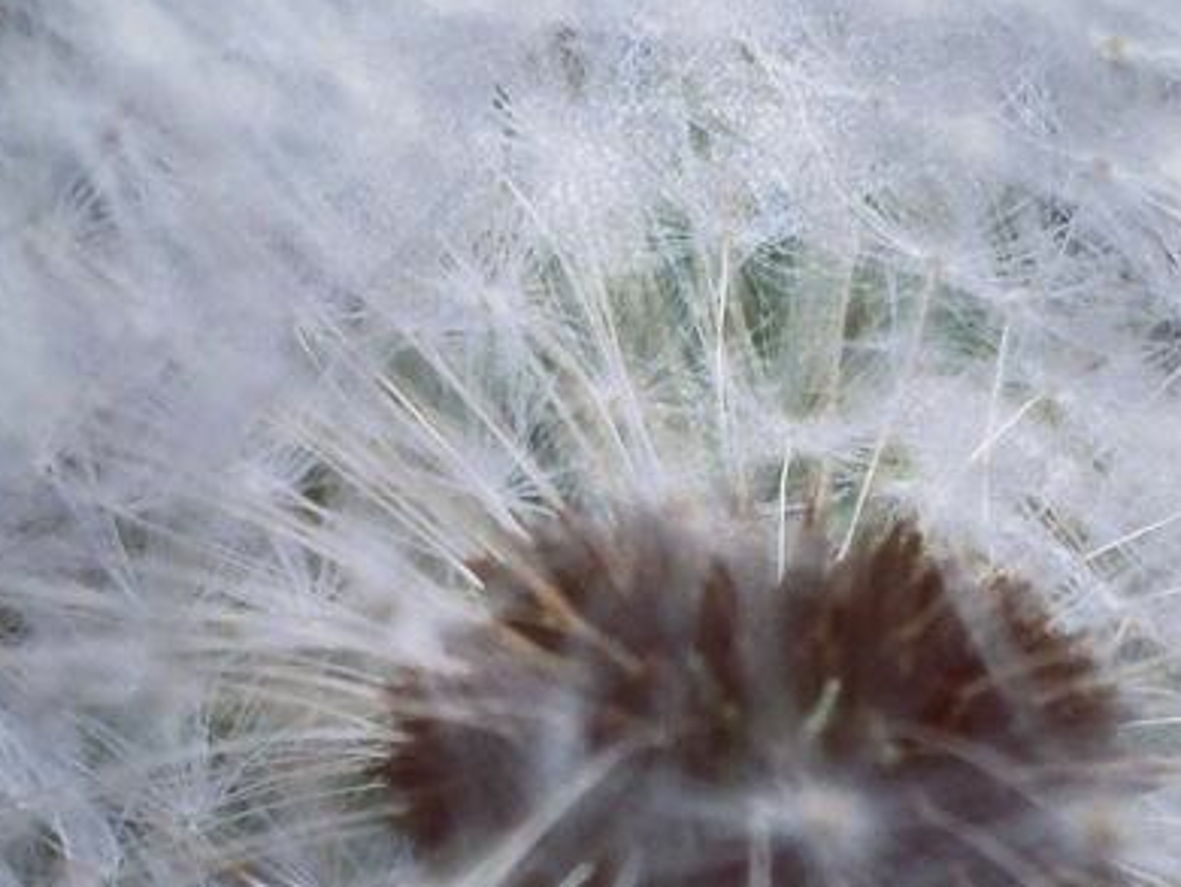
Guess how far the seed head core is from the lens.
Answer:
89mm
